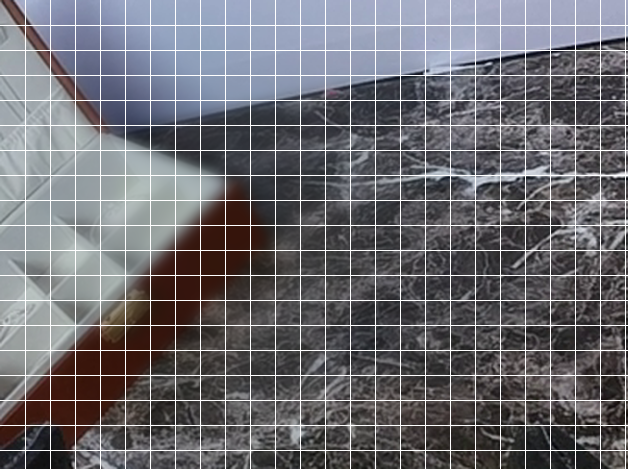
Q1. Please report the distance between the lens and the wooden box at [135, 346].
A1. 34.5 centimeters

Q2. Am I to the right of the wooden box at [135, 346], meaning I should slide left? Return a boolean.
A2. True

